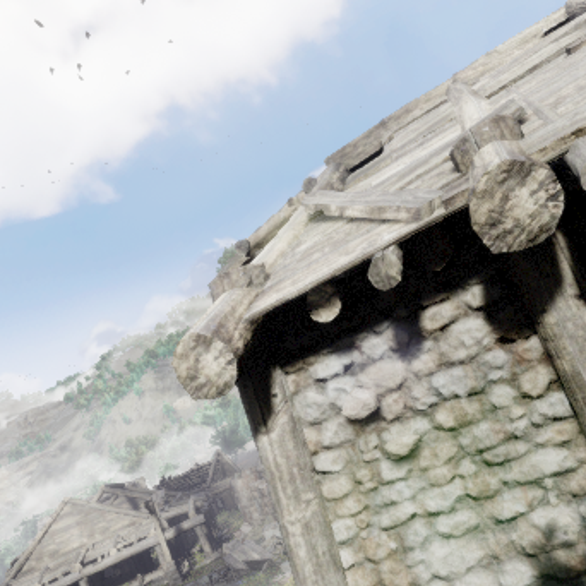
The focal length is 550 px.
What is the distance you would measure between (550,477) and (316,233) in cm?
311

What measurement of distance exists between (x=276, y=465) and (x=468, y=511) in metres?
1.58

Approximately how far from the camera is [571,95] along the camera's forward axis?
4.37m

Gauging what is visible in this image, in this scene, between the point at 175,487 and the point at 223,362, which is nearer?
the point at 223,362

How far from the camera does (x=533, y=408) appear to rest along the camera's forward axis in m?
3.87

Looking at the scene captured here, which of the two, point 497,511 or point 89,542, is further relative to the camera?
point 89,542

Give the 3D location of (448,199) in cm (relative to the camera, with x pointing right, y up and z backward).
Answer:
(107, 64, -367)

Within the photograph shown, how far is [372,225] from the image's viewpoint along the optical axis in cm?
453

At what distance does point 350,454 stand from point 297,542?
829 mm

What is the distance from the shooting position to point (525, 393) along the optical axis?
3.91 meters

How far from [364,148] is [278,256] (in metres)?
4.60

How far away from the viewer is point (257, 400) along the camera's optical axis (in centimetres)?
477

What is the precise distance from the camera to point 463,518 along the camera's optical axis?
4.05 m

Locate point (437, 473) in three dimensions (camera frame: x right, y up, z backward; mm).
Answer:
(1131, -1403, -4179)

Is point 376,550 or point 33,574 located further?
point 33,574

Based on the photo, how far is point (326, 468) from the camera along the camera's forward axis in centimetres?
461

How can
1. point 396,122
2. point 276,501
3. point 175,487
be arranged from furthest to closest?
1. point 175,487
2. point 396,122
3. point 276,501

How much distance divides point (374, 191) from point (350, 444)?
2543 mm

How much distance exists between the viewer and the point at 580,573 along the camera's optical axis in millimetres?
3653

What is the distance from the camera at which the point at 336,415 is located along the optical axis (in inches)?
181

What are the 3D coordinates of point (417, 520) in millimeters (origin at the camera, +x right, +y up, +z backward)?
(977, -1771, -4215)

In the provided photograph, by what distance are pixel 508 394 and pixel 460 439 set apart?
51 cm

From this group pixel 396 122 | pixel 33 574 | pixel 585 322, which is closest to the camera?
pixel 585 322
